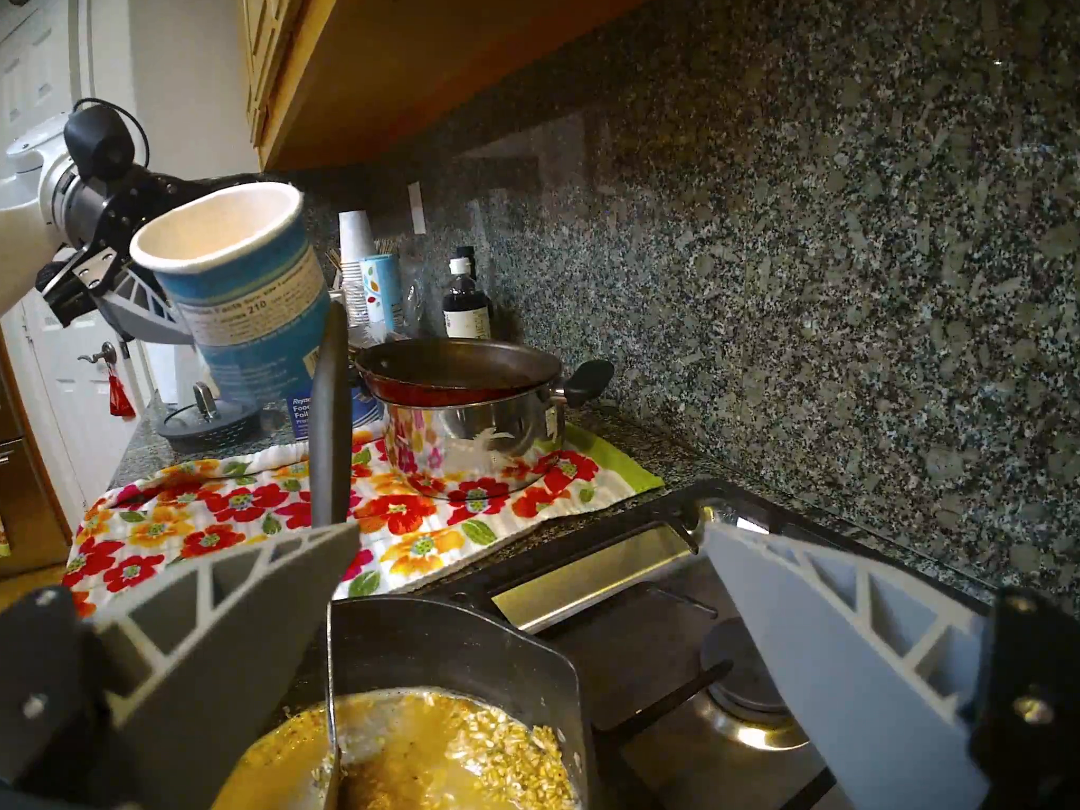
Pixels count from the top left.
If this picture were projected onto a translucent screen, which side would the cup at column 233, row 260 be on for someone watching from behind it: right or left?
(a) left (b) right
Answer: b
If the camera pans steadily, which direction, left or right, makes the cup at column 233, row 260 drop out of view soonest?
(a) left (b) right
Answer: b
